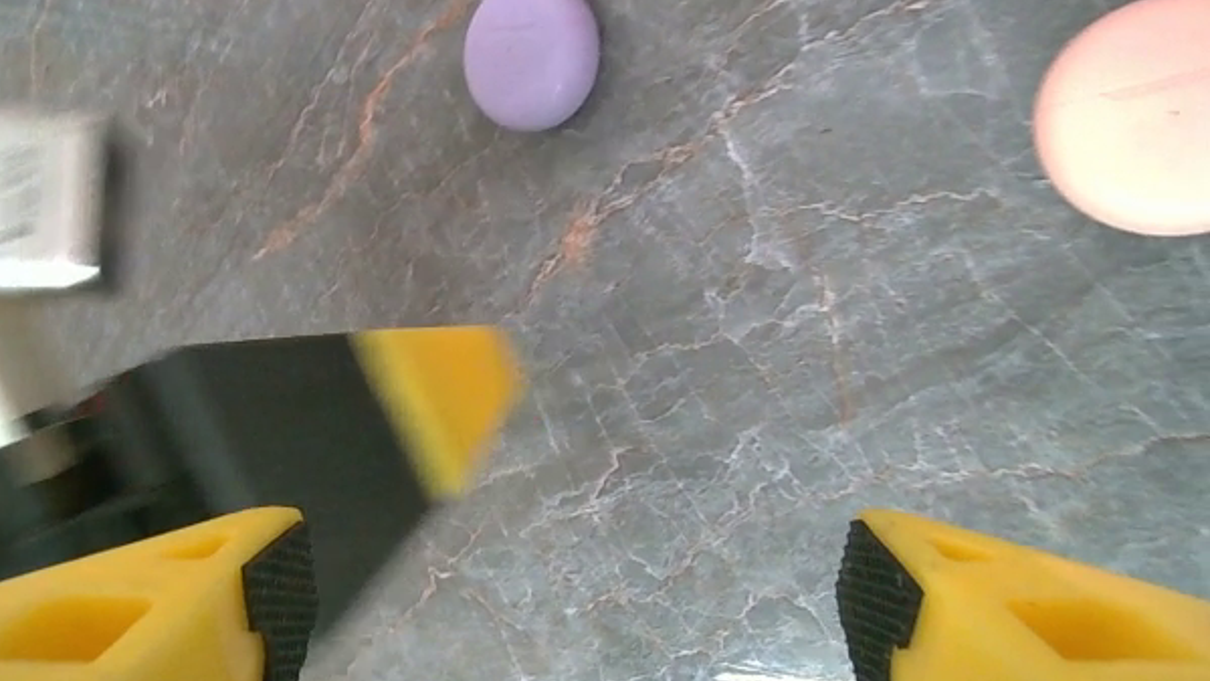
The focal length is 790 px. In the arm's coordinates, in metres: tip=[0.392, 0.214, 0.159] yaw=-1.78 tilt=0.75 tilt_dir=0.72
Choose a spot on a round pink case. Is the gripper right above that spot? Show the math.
Round pink case: at (1132, 138)
Where the gripper would land: (897, 367)
Gap right in the picture ≈ 0.051 m
Gap up in the picture ≈ 0.055 m
Picture right, in the arm's axes = (cos(yaw), sin(yaw)) = (cos(-1.78), sin(-1.78)) = (-0.208, -0.978)
Picture up, in the arm's axes = (-sin(yaw), cos(yaw)) = (0.978, -0.208)
Move = gap right × picture right + gap up × picture up = 0.051 × (-0.208, -0.978) + 0.055 × (0.978, -0.208) = (0.043, -0.061) m
Target = tip + move = (0.392, 0.214) + (0.043, -0.061) = (0.435, 0.153) m
Distance to move = √(0.043² + (-0.061)²) = 0.075 m
Lined up (within 0.02 m)? 0.075 ≥ 0.02, so no
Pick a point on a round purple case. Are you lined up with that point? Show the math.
Round purple case: at (532, 53)
Where the gripper would land: (897, 367)
Gap right in the picture ≈ -0.104 m
Gap up in the picture ≈ 0.091 m
Picture right, in the arm's axes = (cos(yaw), sin(yaw)) = (cos(-1.78), sin(-1.78)) = (-0.208, -0.978)
Picture up, in the arm's axes = (-sin(yaw), cos(yaw)) = (0.978, -0.208)
Move = gap right × picture right + gap up × picture up = -0.104 × (-0.208, -0.978) + 0.091 × (0.978, -0.208) = (0.111, 0.083) m
Target = tip + move = (0.392, 0.214) + (0.111, 0.083) = (0.503, 0.297) m
Distance to move = √(0.111² + 0.083²) = 0.139 m
Lined up (within 0.02 m)? 0.139 ≥ 0.02, so no
